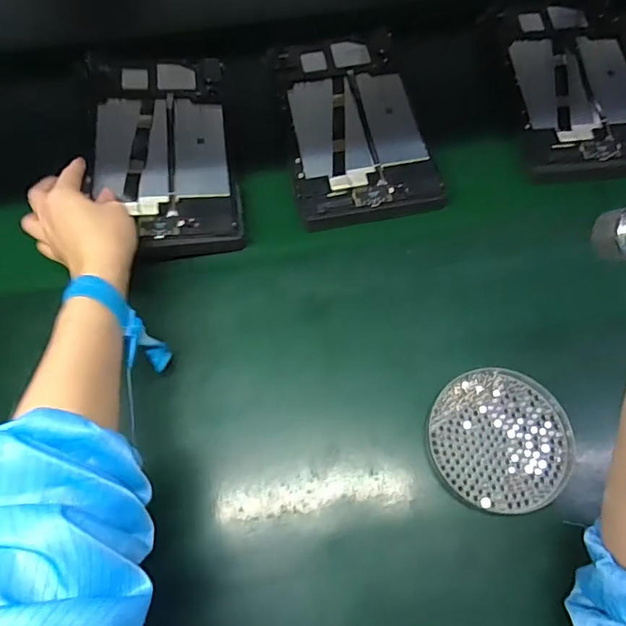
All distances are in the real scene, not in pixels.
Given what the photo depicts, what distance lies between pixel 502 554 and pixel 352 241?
0.304 metres

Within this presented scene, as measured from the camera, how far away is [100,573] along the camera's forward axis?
0.822 ft

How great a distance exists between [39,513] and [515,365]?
0.383 meters

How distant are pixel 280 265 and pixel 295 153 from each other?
5.15 inches

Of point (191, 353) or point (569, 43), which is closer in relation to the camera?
point (191, 353)

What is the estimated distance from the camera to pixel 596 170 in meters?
0.488

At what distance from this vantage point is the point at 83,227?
1.296 feet

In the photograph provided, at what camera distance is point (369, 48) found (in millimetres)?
579

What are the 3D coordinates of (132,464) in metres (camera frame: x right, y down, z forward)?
(-0.110, 0.093, 0.302)

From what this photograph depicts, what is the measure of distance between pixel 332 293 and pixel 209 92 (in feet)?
0.903

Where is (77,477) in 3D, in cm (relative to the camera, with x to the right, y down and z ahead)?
(-12.7, 8.9, 26.6)

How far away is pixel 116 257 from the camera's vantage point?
0.395m

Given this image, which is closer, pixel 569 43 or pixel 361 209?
pixel 361 209

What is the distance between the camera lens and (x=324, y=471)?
0.415 metres

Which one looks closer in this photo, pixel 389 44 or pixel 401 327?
pixel 401 327

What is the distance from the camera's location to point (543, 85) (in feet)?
1.824

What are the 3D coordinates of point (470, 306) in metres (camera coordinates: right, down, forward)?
(0.153, -0.007, 0.477)

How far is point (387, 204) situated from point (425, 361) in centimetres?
16.3

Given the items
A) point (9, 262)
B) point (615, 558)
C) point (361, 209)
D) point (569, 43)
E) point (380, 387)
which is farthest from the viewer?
point (9, 262)

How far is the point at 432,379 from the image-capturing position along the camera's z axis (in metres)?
0.452

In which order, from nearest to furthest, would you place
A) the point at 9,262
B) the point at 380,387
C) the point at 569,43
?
1. the point at 380,387
2. the point at 569,43
3. the point at 9,262

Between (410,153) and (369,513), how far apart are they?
14.09 inches

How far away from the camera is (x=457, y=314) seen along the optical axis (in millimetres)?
478
